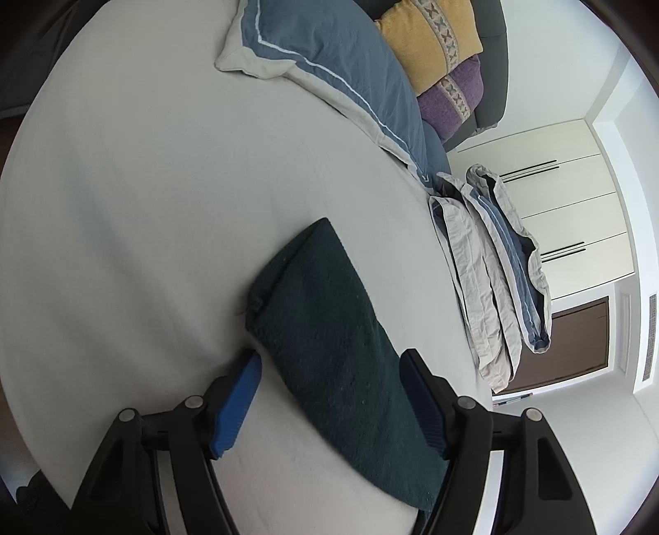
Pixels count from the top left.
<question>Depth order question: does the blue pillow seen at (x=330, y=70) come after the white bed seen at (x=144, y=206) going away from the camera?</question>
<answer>Yep.</answer>
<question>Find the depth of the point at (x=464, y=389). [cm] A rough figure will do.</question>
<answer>~54cm.</answer>
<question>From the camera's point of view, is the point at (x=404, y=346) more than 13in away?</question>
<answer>Nope.</answer>
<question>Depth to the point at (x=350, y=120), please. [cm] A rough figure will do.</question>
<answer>~33cm.</answer>
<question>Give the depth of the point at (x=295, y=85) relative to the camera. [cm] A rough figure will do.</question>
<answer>~23cm.</answer>
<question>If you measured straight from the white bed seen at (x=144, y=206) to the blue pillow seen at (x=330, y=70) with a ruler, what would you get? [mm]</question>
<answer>~312mm.</answer>
